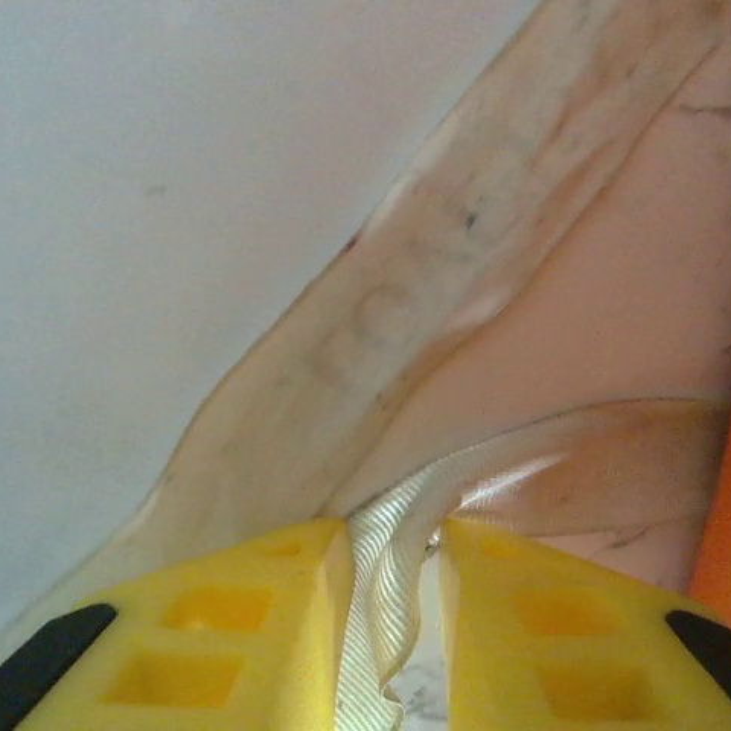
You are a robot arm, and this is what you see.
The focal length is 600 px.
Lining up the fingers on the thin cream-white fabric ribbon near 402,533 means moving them 0.2 centimeters right and 0.3 centimeters up.
